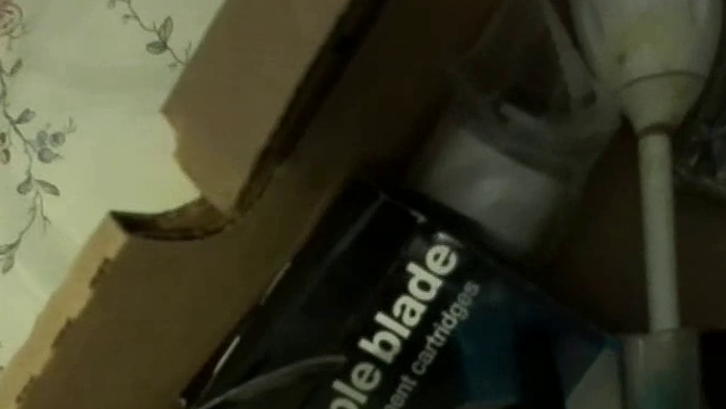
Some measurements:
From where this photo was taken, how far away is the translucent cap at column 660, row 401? around 0.149 metres
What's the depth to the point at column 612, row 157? around 0.197 metres
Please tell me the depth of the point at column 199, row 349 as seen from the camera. around 0.177 metres
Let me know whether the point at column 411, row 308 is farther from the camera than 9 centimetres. yes
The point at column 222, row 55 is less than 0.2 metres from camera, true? yes
